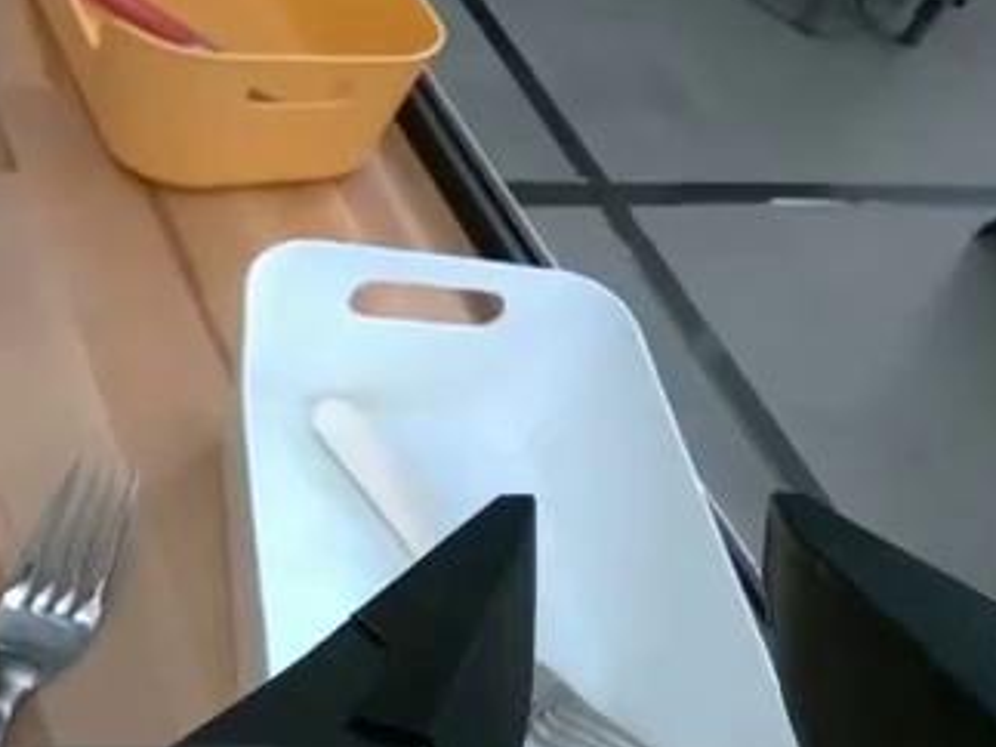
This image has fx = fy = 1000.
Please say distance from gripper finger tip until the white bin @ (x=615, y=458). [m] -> 0.253
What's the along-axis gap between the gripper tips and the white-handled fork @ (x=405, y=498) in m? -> 0.226
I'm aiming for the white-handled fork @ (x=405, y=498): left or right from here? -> left
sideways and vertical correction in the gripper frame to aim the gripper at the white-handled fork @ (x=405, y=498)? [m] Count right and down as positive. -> (-0.073, 0.114)
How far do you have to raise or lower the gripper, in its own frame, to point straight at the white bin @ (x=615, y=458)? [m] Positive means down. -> 0.100
